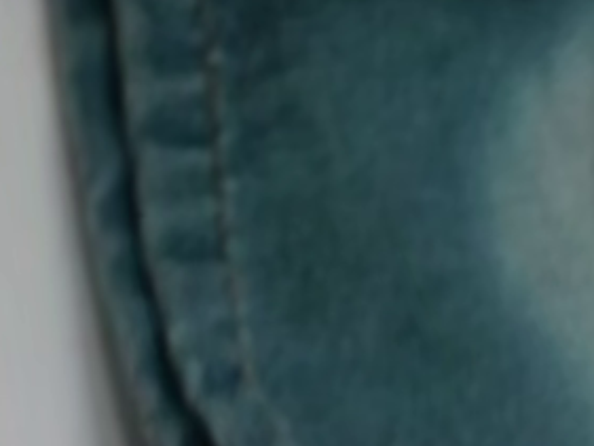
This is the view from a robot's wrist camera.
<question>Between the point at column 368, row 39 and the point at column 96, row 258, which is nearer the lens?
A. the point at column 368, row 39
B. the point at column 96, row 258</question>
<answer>B</answer>
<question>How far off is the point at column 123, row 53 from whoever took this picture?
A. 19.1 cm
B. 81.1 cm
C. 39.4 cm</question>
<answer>A</answer>
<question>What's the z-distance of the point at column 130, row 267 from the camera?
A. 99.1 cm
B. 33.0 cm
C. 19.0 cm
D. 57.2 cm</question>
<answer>C</answer>
